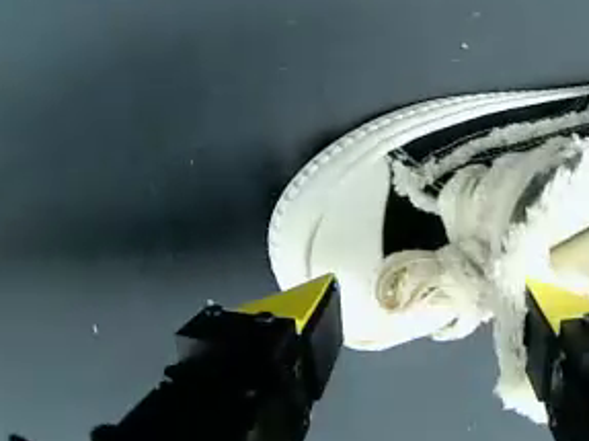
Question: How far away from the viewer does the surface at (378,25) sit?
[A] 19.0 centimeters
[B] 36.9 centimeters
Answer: [A]

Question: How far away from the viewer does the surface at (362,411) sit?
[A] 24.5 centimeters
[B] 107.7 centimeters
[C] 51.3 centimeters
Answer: [A]

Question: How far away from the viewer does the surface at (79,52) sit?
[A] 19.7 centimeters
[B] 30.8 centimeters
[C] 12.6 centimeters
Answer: [A]

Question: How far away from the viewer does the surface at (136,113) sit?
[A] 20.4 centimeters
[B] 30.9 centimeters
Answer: [A]

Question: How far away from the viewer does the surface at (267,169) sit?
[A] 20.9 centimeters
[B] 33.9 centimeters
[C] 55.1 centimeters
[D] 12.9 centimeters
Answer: [A]

